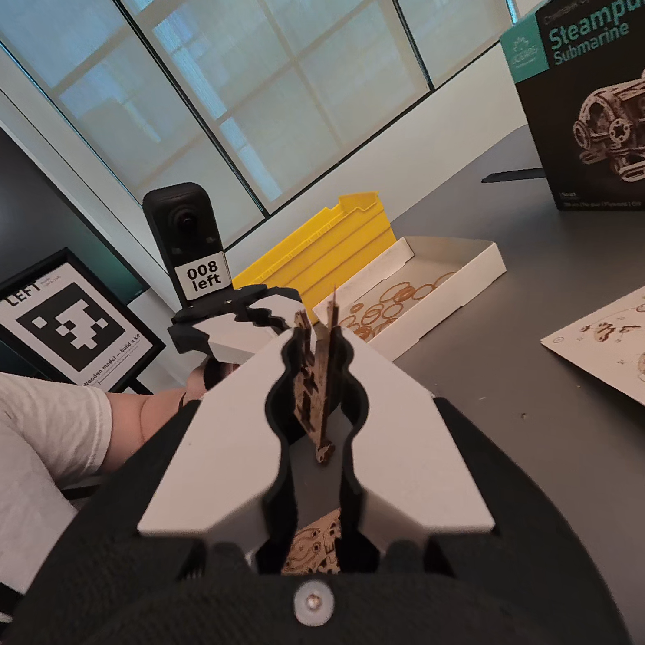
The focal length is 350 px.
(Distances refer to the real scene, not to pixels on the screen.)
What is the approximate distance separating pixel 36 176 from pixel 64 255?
63.6cm

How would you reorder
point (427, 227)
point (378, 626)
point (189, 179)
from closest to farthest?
point (378, 626) → point (427, 227) → point (189, 179)

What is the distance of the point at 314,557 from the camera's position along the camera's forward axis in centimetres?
21.2

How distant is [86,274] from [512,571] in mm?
992

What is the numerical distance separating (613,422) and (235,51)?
309.4cm

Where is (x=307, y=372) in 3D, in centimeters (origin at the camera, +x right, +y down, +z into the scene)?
(-0.7, 2.4, 15.8)

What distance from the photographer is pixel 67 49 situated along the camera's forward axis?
7.810 ft

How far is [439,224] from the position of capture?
0.56 m

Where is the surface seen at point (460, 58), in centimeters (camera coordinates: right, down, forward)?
(101.8, -191.3, 282.2)

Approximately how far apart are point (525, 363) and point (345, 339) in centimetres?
18.5

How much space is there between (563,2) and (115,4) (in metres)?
3.06

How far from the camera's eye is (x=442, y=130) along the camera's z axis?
2872 mm

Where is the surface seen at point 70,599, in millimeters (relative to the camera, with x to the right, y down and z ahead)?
(-39, 43, 49)

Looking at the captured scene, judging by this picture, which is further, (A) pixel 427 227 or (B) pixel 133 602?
(A) pixel 427 227

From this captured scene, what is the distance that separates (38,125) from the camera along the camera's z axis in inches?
94.04

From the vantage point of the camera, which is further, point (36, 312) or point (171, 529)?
point (36, 312)

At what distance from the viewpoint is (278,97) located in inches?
105.28

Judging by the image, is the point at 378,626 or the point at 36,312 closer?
the point at 378,626

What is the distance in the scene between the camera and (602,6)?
0.25 meters

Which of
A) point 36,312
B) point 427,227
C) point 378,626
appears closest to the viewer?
point 378,626

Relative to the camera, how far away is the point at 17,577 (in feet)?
0.77

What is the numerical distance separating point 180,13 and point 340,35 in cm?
104.6

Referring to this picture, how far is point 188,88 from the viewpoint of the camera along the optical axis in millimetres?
2563
